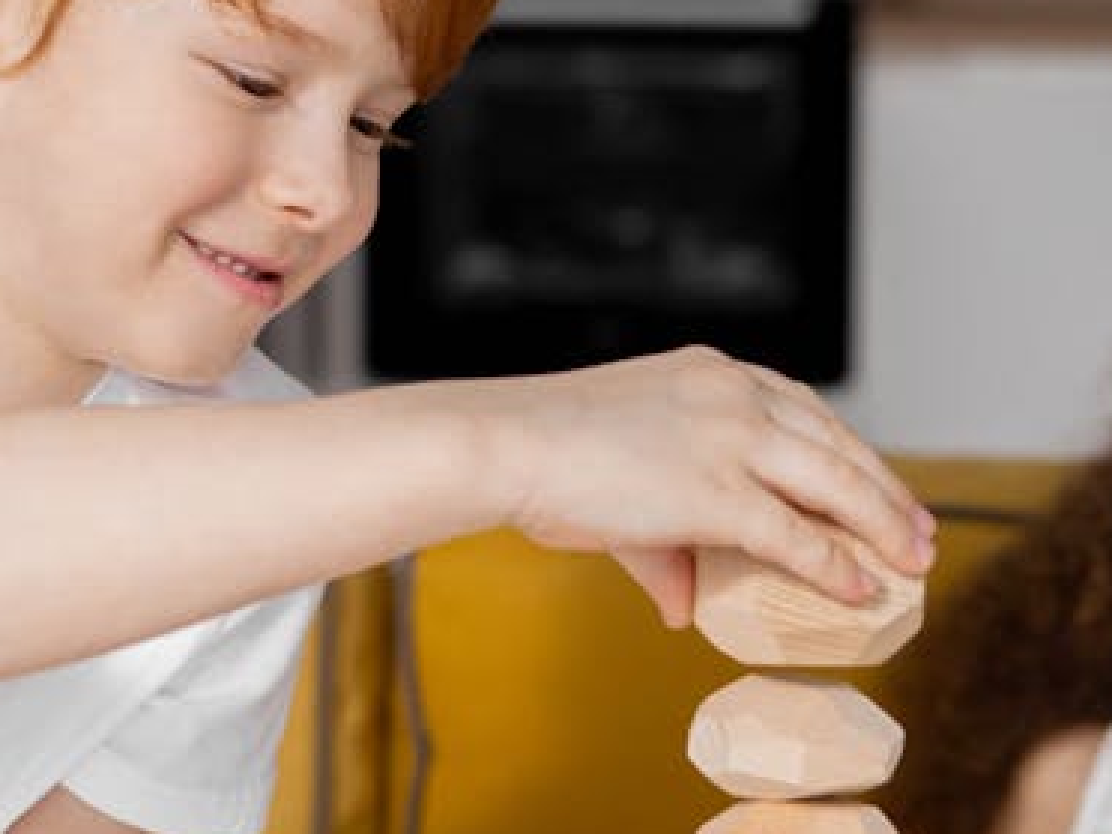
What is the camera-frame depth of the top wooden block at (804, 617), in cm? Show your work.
Edges: (693, 604), (916, 635)
True size across the view ~ 4.5 cm
Size in the image = sqrt((916 - 693)**2 + (635 - 604)**2) = 225 px
Focal length ~ 3850 px
Distance from the camera = focal length * true size / size in the image = 3850 * 4.5 / 225 = 77.0 cm
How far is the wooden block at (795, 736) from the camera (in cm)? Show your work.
Edges: (686, 737), (903, 737)
True size across the view ~ 4.4 cm
Size in the image = 903 - 686 = 217 px
Distance from the camera = focal length * true size / size in the image = 3850 * 4.4 / 217 = 78.1 cm
